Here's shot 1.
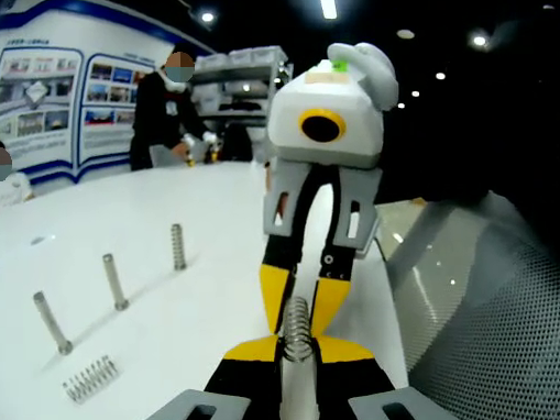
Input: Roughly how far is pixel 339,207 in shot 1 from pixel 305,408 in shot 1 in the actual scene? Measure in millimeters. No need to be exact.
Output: approximately 142 mm
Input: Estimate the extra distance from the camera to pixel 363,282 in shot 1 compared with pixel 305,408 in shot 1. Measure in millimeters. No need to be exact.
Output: approximately 165 mm
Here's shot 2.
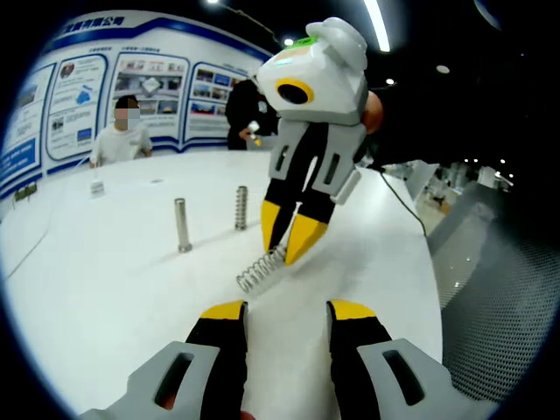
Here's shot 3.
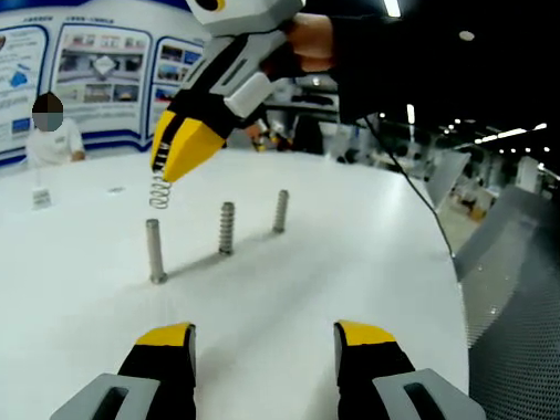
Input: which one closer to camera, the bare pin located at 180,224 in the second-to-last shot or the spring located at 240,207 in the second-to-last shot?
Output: the bare pin
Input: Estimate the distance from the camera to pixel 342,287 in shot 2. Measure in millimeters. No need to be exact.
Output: approximately 167 mm
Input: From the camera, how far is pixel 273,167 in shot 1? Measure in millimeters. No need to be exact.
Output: approximately 178 mm
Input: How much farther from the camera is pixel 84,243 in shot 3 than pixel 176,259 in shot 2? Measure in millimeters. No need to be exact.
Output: 38 mm
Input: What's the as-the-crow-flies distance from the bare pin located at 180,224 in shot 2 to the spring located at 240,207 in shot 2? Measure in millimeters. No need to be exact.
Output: approximately 84 mm
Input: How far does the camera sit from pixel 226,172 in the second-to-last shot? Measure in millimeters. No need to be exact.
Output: approximately 557 mm
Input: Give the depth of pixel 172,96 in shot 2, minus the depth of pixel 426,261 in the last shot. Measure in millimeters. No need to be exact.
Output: 1213 mm
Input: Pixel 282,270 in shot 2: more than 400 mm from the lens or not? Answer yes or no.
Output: no
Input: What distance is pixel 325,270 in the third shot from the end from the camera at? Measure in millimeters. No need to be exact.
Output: approximately 142 mm
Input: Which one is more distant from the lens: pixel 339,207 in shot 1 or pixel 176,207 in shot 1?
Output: pixel 176,207 in shot 1
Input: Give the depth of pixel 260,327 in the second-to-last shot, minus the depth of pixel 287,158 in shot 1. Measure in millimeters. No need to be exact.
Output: -51 mm
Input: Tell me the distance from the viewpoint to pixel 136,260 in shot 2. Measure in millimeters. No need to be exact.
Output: approximately 146 mm
